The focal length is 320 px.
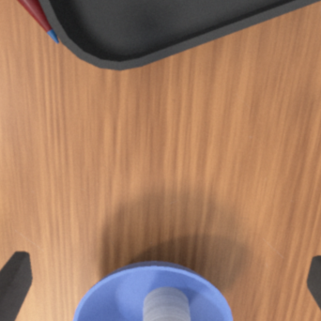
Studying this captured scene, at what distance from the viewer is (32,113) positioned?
0.704ft

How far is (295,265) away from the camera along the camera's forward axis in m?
0.272

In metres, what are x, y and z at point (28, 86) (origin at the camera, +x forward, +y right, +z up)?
(0.207, -0.086, 0.048)

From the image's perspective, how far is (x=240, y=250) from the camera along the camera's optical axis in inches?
10.41

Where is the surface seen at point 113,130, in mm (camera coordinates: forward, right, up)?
(221, -32, 21)

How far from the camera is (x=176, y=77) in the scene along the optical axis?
0.208 metres

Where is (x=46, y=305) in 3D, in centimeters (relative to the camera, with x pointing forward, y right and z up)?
(28.2, -9.8, -12.3)

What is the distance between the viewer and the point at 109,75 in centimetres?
20.6

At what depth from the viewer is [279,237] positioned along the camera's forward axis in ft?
0.852

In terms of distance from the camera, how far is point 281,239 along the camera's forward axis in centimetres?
26.1

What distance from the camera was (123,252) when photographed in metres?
0.262

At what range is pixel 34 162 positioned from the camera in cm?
22.9
